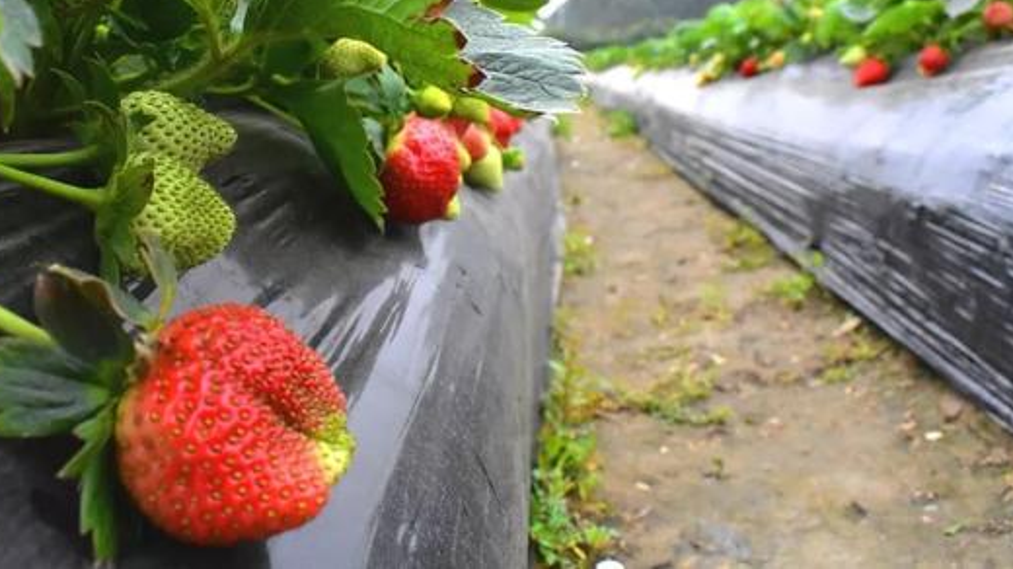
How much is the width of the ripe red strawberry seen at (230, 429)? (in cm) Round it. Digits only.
4
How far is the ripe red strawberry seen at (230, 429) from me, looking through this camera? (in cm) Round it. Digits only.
26
